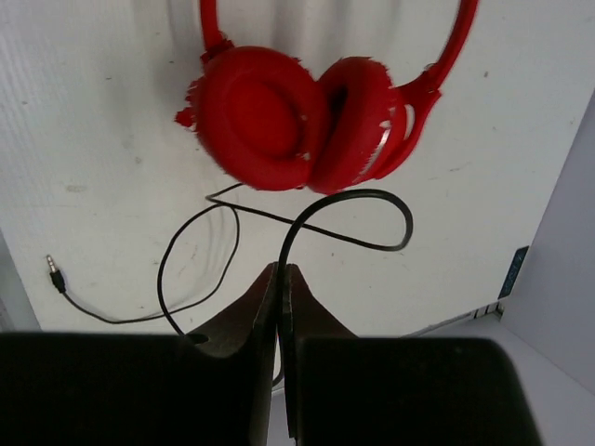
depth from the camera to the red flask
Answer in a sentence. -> No red flask in view, so I can't say.
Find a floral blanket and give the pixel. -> I can't see the floral blanket here.
